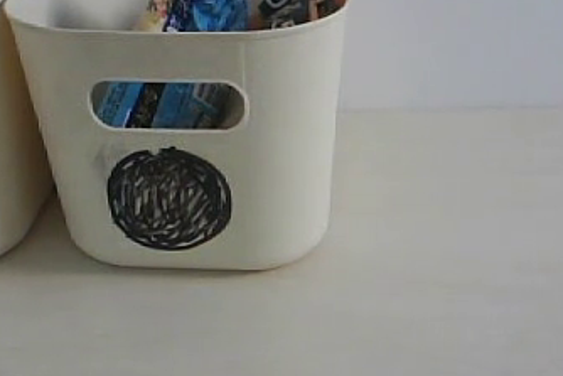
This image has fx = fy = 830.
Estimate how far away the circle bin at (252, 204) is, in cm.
42.7
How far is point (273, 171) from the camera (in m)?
0.437
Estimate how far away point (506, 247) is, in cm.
50.2
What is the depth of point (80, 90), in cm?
41.0
